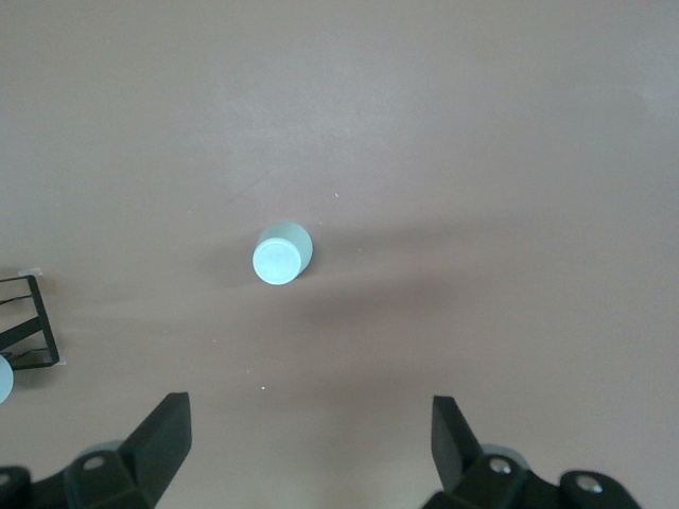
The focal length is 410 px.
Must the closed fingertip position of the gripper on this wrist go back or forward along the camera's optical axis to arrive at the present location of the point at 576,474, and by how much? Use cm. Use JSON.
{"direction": "back", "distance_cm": 6.5}

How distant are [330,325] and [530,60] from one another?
0.43m

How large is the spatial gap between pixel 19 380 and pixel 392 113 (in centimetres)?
64.7

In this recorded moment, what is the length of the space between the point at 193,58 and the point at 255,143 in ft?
0.41

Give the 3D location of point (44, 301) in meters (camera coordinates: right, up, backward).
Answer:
(-0.416, -0.064, -0.568)

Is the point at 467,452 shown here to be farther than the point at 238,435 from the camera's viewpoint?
No

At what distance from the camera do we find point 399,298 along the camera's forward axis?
0.57 m

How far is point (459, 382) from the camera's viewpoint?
60.1cm

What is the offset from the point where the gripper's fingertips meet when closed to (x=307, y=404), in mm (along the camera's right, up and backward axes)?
(-41, -160, -441)

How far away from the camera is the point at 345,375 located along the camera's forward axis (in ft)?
1.96

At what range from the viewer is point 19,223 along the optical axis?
0.55 meters

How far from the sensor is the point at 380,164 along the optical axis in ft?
1.76

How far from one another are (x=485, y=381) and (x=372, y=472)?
0.22m

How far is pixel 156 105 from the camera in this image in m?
0.52

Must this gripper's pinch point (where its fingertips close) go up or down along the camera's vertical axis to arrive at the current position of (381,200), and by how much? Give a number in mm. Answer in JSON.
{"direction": "up", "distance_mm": 133}

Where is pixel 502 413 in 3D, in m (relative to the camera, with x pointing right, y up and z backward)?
(0.240, -0.236, -0.612)

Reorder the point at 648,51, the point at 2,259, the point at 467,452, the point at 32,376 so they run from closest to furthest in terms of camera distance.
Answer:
the point at 467,452, the point at 648,51, the point at 2,259, the point at 32,376

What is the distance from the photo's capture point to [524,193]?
0.55 meters

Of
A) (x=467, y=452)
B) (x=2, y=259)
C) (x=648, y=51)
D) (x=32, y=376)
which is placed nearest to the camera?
(x=467, y=452)

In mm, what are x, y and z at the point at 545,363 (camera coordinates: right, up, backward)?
(298, -157, -597)

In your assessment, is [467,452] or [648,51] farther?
[648,51]

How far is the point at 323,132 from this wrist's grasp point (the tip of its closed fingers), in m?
0.42

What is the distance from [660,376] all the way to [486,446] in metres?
0.28

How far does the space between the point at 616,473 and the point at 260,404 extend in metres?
0.56

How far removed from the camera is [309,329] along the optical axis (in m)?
0.58

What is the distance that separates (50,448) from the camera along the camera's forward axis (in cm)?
61.3

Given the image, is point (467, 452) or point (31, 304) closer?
point (467, 452)
